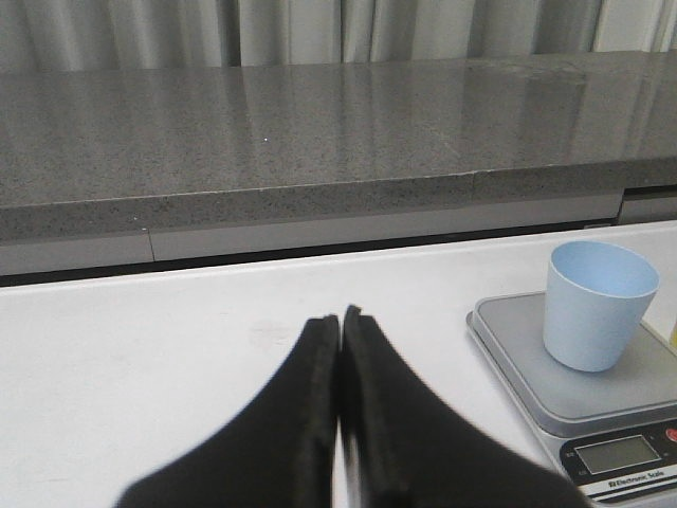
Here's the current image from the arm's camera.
* **farther target (the surface at column 442, row 463, the surface at column 497, row 417):** surface at column 497, row 417
* **the surface at column 164, row 451–the surface at column 241, row 404 distance (meters):** 0.07
* **closer to viewer the surface at column 645, row 33 vs the surface at column 164, row 451:** surface at column 164, row 451
* **the surface at column 217, row 424 depth from viewpoint (meters):** 0.41
* **d(the surface at column 497, row 417, the surface at column 442, row 463) (meters):** 0.39
* **the surface at column 241, row 404 camera depth (meters):** 0.43
